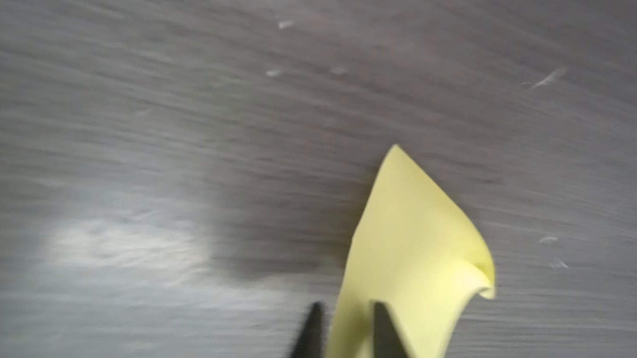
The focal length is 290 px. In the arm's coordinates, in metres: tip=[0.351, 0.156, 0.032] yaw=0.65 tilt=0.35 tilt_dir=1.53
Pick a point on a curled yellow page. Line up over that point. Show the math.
Curled yellow page: pixel (419, 263)
Going straight down, the gripper lands at: (355, 315)
Gap right in the image ≈ 0.028 m
Gap up in the image ≈ 0.007 m
Image right, in the arm's axes = (cos(yaw), sin(yaw)) = (cos(0.65), sin(0.65)) = (0.796, 0.605)
Image up, in the arm's axes = (-sin(yaw), cos(yaw)) = (-0.605, 0.796)
Move = gap right × image right + gap up × image up = 0.028 × (0.796, 0.605) + 0.007 × (-0.605, 0.796) = (0.018, 0.023) m
Target = tip + move = (0.351, 0.156) + (0.018, 0.023) = (0.369, 0.179) m
Length of the move = √(0.018² + 0.023²) = 0.029 m
Lined up already (within 0.02 m)? 0.029 ≥ 0.02, so no
